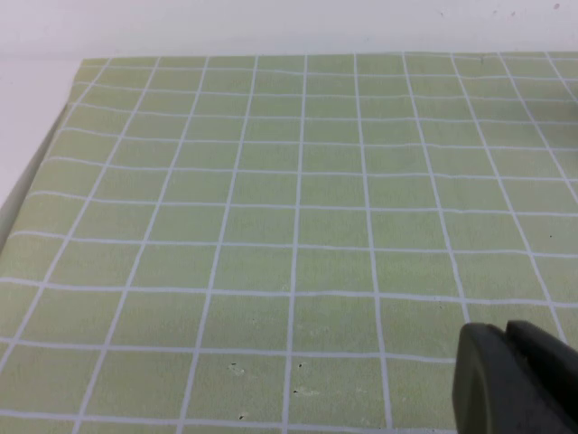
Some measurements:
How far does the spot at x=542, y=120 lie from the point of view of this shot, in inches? 18.2 in.
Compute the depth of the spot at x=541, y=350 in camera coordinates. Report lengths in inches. 3.8 in.
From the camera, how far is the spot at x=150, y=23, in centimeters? 54.4 cm.
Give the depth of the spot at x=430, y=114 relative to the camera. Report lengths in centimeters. 46.6 cm.
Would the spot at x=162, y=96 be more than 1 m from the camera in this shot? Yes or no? No.
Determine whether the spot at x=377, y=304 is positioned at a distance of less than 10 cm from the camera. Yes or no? No.
